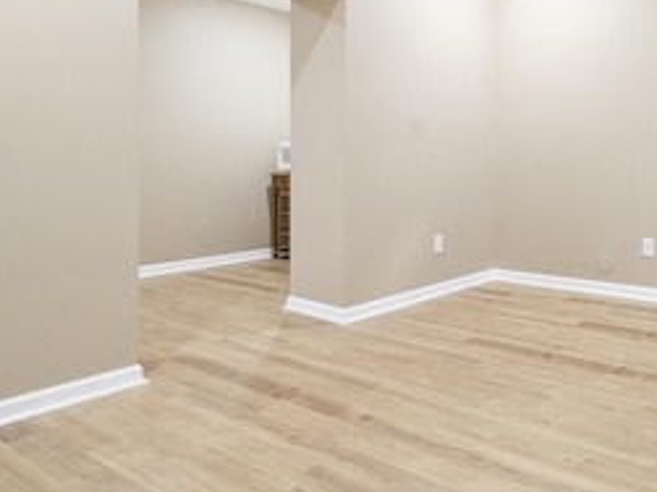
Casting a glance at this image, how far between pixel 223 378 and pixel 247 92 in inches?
148

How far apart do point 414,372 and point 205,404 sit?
2.76 ft

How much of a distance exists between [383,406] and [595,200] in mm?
2287

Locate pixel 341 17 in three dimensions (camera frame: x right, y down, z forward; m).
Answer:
(0.11, -1.35, 3.44)

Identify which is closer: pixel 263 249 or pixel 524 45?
pixel 524 45

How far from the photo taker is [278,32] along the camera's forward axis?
244 inches

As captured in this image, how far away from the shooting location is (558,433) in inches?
80.7

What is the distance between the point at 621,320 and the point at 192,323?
8.34 feet

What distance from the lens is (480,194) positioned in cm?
433

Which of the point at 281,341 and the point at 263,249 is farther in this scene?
the point at 263,249

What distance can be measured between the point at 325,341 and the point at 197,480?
1312 millimetres

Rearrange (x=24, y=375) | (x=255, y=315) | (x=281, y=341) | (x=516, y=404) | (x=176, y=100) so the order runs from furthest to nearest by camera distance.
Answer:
(x=176, y=100)
(x=255, y=315)
(x=281, y=341)
(x=24, y=375)
(x=516, y=404)

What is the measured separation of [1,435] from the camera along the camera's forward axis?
262 centimetres

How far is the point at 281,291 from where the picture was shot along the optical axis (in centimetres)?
471

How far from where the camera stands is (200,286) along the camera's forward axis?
5.08m

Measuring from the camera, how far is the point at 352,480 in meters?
1.97

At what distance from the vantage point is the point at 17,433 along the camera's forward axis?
263 cm

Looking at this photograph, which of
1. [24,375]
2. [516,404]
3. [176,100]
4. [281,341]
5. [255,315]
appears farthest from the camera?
[176,100]

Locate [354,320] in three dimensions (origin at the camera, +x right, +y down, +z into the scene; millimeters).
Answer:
(219, 416, 3661)

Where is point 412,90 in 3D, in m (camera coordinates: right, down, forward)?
(0.57, -1.04, 3.81)

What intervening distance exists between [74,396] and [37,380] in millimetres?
144

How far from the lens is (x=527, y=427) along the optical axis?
2.12m

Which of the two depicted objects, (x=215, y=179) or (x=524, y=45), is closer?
(x=524, y=45)
